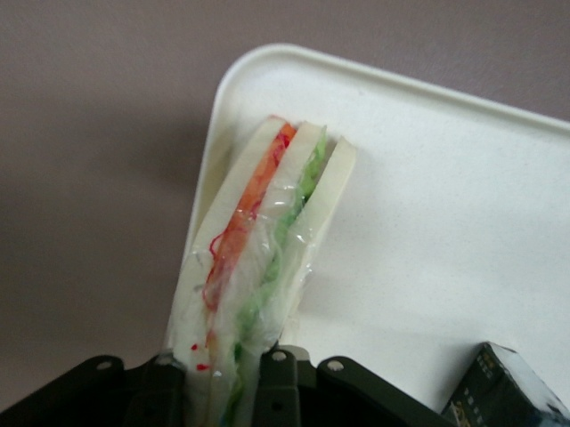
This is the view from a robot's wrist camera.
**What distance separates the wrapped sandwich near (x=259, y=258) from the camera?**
Approximately 12 centimeters.

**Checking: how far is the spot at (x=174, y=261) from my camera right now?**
Maybe 22 centimeters.

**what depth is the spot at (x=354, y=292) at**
Its depth is about 21 centimeters.

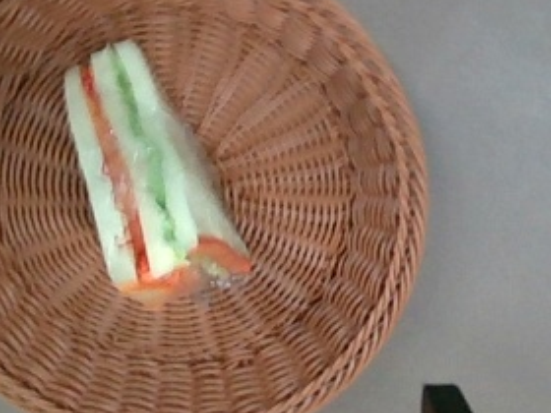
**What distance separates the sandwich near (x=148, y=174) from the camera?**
Approximately 38 centimeters.

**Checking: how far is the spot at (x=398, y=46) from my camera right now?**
Maybe 46 centimeters.

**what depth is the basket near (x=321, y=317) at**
Its depth is about 48 centimeters.

